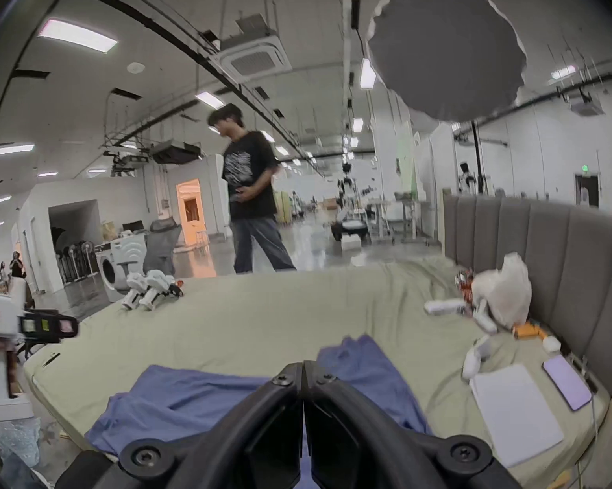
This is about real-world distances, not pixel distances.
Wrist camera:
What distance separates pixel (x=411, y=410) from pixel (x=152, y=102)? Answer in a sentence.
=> The distance separating pixel (x=411, y=410) and pixel (x=152, y=102) is roughly 810.4 centimeters.
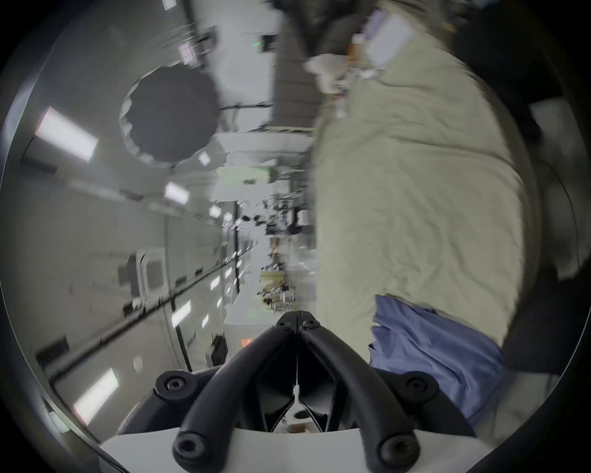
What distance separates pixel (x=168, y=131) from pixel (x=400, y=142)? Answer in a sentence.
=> The distance separating pixel (x=168, y=131) and pixel (x=400, y=142) is roughly 141.7 centimeters.
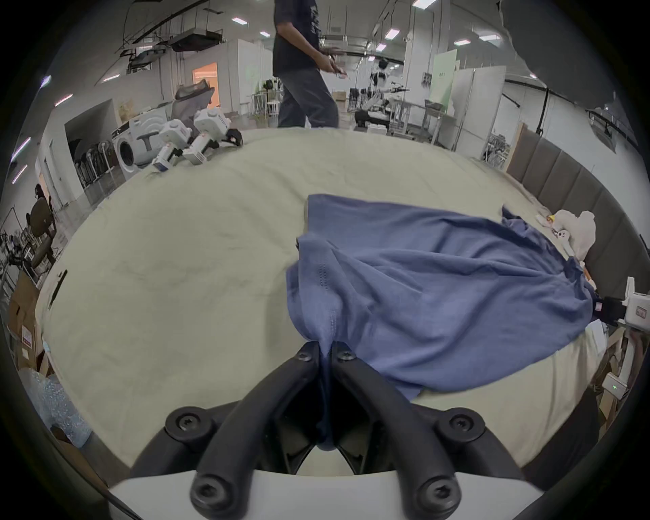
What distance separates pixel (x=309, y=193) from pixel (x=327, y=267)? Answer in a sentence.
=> The distance separating pixel (x=309, y=193) and pixel (x=327, y=267) is roughly 20.3 centimeters.
